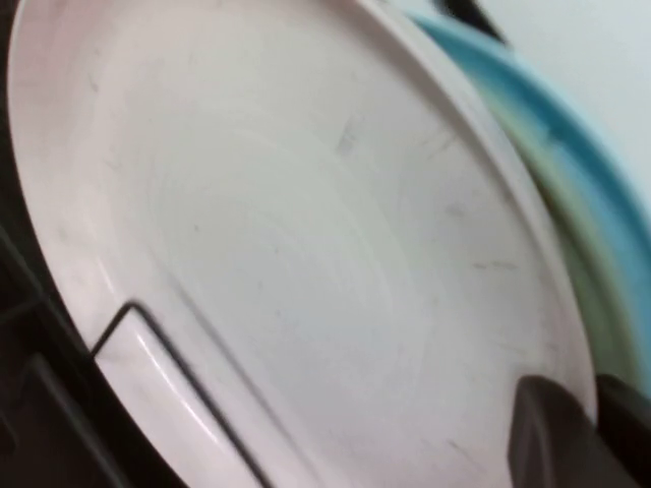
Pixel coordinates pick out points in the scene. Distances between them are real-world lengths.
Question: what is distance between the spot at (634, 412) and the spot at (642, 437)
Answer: 0.2 inches or so.

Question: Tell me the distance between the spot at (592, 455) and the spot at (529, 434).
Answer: Approximately 0.7 inches.

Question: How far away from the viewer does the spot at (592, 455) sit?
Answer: About 3.4 inches from the camera.

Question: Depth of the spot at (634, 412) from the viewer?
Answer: 3.8 inches.

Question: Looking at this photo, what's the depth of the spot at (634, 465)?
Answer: Around 3.7 inches.

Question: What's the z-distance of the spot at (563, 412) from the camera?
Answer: That's 3.8 inches.

